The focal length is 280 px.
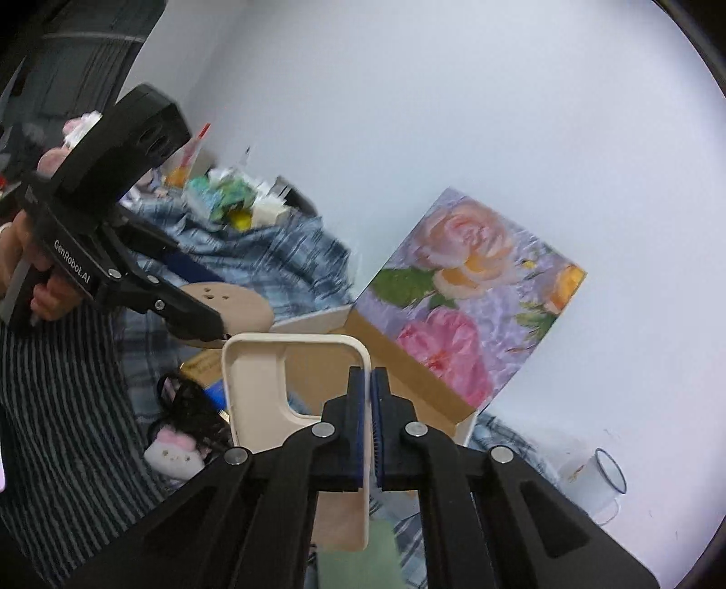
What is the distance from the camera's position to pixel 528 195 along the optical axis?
41.3cm

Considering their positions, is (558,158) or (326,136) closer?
(558,158)

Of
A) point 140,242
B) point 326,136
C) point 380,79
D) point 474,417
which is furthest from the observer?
point 326,136

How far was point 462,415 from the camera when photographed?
338mm

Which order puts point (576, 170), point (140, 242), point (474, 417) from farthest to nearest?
1. point (576, 170)
2. point (474, 417)
3. point (140, 242)

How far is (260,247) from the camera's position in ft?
1.544

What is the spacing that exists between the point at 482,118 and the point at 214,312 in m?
0.593

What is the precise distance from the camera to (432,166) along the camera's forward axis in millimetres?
520

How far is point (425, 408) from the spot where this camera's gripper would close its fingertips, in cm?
26.2

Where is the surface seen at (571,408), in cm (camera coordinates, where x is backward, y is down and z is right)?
(-37.6, 19.3, 38.3)

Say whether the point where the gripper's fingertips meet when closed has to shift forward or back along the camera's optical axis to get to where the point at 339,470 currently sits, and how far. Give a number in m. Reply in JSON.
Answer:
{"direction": "back", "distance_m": 0.062}

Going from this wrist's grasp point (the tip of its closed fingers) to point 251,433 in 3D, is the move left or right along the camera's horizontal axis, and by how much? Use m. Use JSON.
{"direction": "left", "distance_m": 0.060}

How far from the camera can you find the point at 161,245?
0.567 ft

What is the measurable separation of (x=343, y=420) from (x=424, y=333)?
372 millimetres

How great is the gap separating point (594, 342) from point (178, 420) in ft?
1.891

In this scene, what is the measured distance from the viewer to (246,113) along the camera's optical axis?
0.978m

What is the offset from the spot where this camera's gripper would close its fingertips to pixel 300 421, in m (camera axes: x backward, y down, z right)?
(-0.004, 0.025, -0.033)

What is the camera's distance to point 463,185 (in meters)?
0.485

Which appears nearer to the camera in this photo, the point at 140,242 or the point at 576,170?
the point at 140,242

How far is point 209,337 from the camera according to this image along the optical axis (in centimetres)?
13.9

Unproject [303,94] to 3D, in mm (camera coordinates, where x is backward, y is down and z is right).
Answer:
(-751, -721, -202)

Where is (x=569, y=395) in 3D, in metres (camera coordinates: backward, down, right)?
(-0.381, 0.166, 0.375)

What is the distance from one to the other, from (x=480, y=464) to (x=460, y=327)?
370 mm

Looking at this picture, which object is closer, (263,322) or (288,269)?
(263,322)

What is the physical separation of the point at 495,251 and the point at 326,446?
0.428 metres

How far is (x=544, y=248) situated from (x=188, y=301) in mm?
464

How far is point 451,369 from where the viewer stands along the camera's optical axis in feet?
1.339
